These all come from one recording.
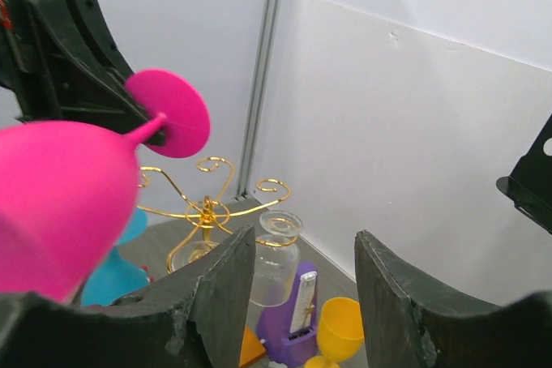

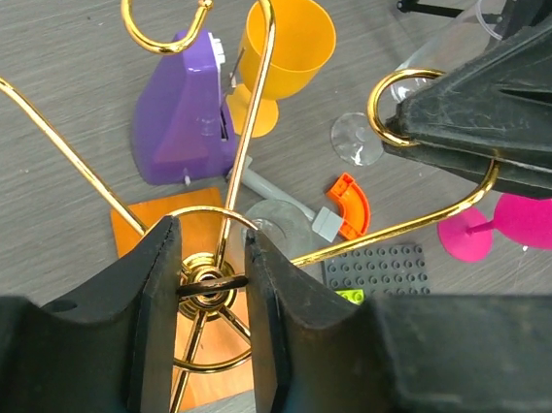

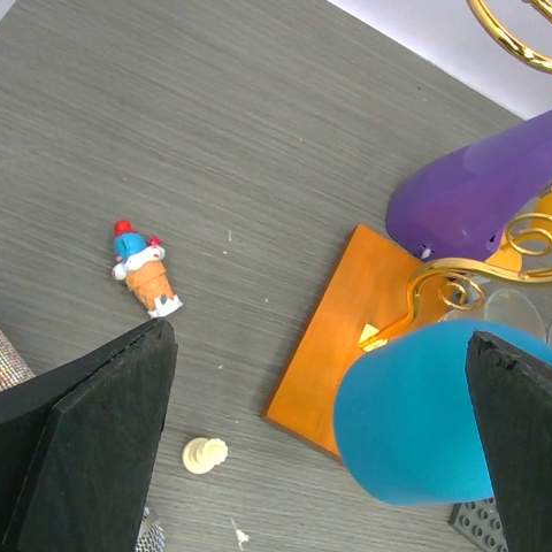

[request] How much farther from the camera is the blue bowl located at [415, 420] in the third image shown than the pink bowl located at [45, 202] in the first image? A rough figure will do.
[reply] 58 mm
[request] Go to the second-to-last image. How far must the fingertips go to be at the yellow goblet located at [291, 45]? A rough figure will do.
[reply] 314 mm
